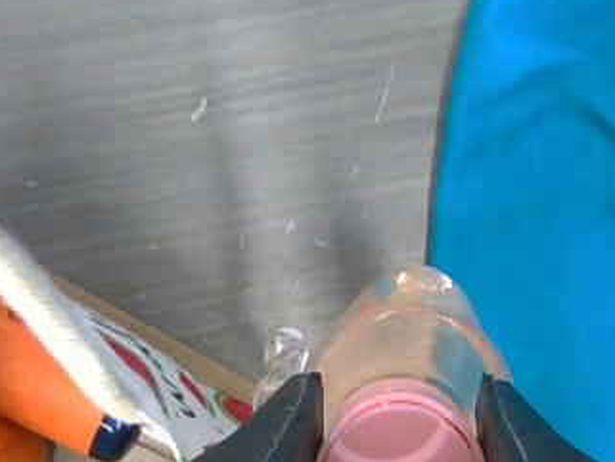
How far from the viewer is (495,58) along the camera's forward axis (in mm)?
368

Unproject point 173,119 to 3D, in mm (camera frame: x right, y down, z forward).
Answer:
(-65, -54, 391)

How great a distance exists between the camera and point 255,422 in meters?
0.117

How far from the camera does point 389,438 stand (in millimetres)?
121

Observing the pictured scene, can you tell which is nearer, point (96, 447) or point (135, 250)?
point (96, 447)

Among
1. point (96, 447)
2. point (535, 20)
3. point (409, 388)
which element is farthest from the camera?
point (535, 20)

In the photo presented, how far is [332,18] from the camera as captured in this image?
390 millimetres

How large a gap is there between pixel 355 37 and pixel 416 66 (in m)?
0.034

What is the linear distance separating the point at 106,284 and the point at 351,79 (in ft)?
0.526

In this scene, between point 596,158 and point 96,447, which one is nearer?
point 96,447

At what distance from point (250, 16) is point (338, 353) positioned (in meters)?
0.271

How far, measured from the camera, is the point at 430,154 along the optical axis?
38.9 cm

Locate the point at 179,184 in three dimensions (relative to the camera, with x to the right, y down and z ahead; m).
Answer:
(-0.063, -0.022, 0.391)

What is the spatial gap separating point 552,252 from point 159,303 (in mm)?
203

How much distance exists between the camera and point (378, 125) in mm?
389

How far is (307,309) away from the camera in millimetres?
390

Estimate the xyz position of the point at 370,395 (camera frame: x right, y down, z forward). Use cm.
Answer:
(1.1, 2.8, 12.5)

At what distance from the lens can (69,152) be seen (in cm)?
39.2

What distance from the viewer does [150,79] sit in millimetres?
391

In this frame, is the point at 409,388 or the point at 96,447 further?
the point at 96,447

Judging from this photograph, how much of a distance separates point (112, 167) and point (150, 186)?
0.80 inches

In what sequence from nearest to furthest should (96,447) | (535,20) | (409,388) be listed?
1. (409,388)
2. (96,447)
3. (535,20)

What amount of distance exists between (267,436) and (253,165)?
28.8cm
